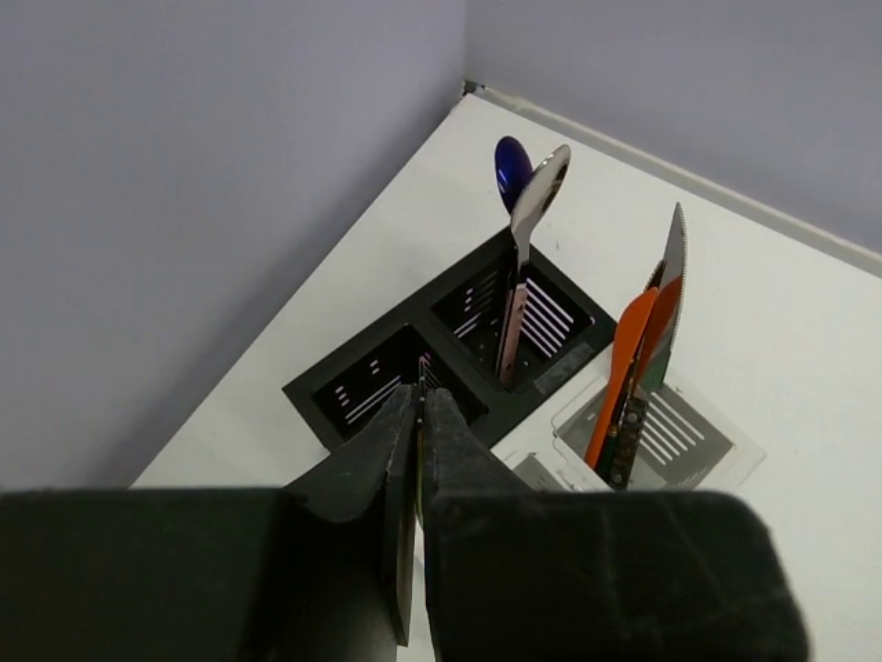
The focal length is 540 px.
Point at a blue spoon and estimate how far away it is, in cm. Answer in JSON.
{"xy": [510, 168], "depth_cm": 34.1}
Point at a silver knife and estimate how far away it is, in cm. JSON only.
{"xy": [667, 290], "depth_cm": 29.4}
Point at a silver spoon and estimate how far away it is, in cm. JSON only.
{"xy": [540, 193], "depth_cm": 33.3}
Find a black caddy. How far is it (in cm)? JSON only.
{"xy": [370, 396], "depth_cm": 37.0}
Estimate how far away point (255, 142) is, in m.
0.40
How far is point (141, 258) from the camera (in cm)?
35.9
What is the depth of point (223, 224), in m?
0.41
